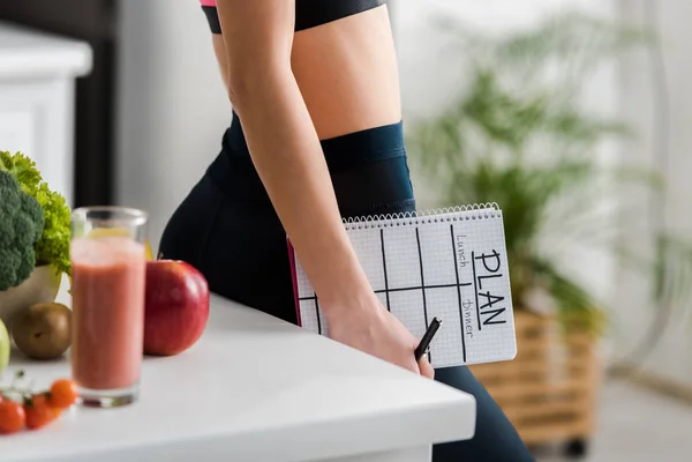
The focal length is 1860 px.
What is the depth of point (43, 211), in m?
1.639
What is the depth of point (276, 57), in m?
1.687
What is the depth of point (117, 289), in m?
1.438
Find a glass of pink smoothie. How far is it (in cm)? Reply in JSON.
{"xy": [107, 304], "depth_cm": 143.9}
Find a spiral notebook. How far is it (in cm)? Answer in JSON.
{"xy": [434, 280], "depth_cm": 176.7}
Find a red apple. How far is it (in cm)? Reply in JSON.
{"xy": [174, 307], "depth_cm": 159.4}
